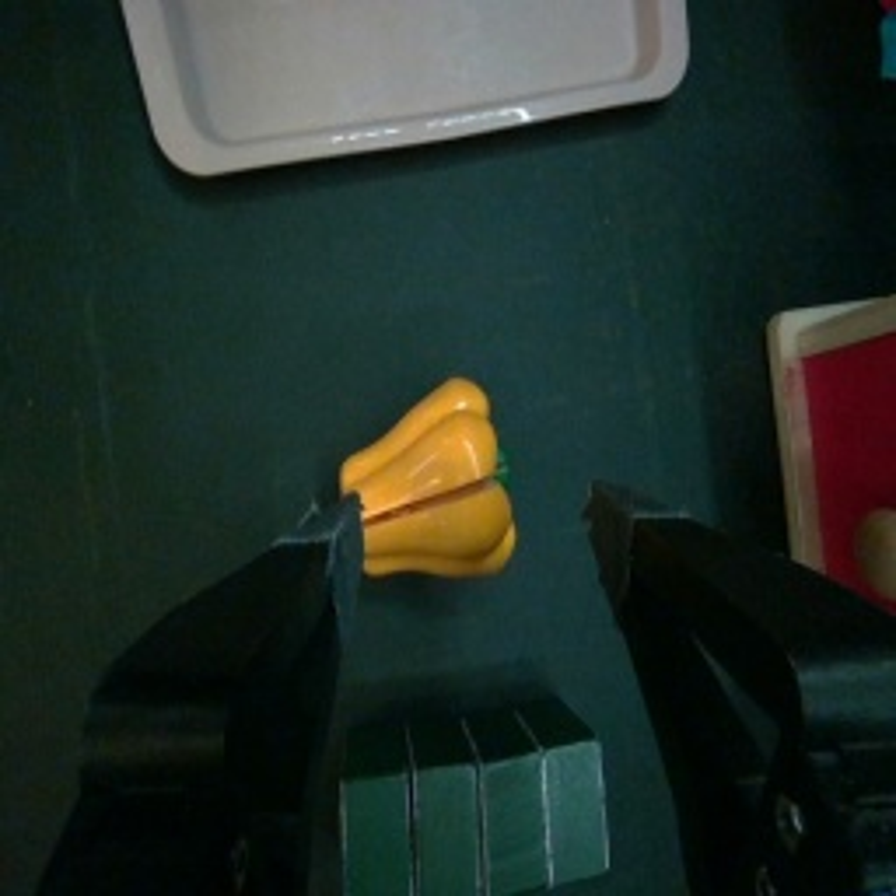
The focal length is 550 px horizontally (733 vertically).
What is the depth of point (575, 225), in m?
0.24
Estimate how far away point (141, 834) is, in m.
0.07
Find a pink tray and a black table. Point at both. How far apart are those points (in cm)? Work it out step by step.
Pink tray: at (404, 71), depth: about 23.3 cm
Black table: at (211, 386), depth: about 21.3 cm
Offset across the image: about 12.5 cm
Depth offset = 23.3 - 21.3 = 2.0 cm
Straight-line distance = sqrt(offset across the image^2 + depth offset^2) = sqrt(12.5^2 + 2.0^2) = 12.7 cm
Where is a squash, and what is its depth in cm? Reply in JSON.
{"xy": [435, 481], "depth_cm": 19.5}
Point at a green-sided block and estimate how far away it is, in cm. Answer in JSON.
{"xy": [474, 813], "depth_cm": 18.8}
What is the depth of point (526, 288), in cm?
23.7
